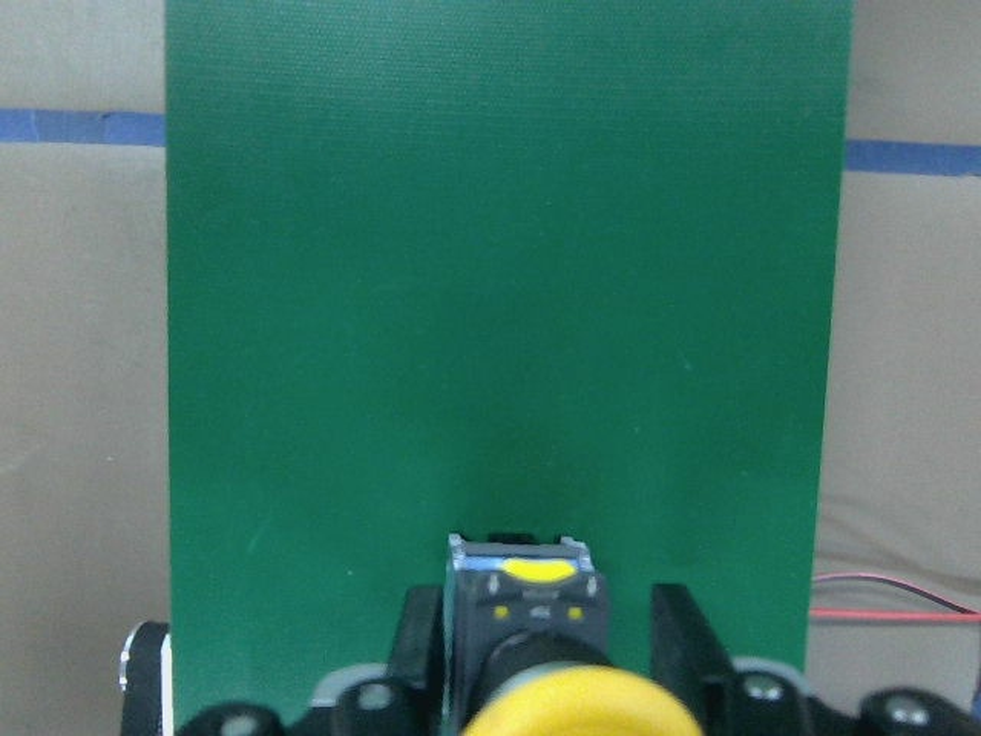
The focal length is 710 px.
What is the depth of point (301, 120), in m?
0.154
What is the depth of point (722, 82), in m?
0.155
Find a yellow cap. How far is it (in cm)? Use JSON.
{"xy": [577, 701], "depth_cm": 10.7}
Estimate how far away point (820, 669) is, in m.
0.243
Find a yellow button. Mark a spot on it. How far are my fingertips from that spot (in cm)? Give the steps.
Where the fingertips would meet: at (546, 624), depth ~ 16.0 cm
Yellow button: at (532, 571), depth ~ 14.1 cm
Ahead = object depth - fingertip depth = 14.1 - 16.0 = -1.9 cm
Right of the fingertips ~ -0.4 cm
Down from the fingertips ~ -1.8 cm
Total distance = sqrt(ahead**2 + right**2 + down**2) = sqrt((-1.9)**2 + (-0.4)**2 + (-1.8)**2) = 2.6 cm
